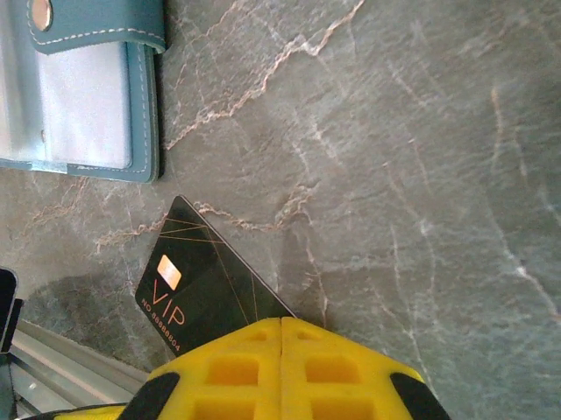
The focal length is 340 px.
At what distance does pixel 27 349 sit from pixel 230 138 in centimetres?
21.3

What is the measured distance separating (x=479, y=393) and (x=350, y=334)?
2.9 cm

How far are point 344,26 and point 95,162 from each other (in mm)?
101

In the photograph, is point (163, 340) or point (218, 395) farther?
point (163, 340)

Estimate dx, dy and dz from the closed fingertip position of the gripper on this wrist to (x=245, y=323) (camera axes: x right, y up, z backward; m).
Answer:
(-0.012, 0.000, -0.009)

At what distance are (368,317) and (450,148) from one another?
0.138 feet

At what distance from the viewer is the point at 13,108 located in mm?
150

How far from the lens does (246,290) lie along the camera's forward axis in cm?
10.1

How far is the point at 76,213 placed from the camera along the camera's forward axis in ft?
0.509

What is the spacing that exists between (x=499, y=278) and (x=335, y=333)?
0.040m

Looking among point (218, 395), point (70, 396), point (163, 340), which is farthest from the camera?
point (70, 396)

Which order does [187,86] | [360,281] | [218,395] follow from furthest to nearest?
[187,86] > [360,281] > [218,395]

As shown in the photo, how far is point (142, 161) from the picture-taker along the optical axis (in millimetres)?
113

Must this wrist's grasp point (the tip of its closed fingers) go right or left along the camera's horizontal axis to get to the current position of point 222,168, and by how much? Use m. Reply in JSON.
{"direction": "left", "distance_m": 0.019}

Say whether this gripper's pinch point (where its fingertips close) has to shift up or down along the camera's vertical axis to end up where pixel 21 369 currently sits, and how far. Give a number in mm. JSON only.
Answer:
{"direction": "down", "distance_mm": 72}

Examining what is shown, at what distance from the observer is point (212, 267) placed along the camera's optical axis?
10.8 centimetres

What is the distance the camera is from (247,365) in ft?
0.236

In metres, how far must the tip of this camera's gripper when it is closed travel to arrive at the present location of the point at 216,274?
0.029

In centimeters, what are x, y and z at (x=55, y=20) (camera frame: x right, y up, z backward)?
(-6.6, 5.4, -9.8)

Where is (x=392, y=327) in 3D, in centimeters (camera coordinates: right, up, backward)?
(2.5, -2.7, -7.7)

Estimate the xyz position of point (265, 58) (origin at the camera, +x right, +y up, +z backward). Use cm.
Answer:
(-0.5, 3.8, -8.7)

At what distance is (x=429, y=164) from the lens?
68 millimetres

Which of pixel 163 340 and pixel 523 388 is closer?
pixel 523 388

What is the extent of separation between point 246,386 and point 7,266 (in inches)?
9.14

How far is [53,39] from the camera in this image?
0.100 m

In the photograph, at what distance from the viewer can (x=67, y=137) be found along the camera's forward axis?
0.443 ft

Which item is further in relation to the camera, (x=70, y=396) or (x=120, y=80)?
(x=70, y=396)
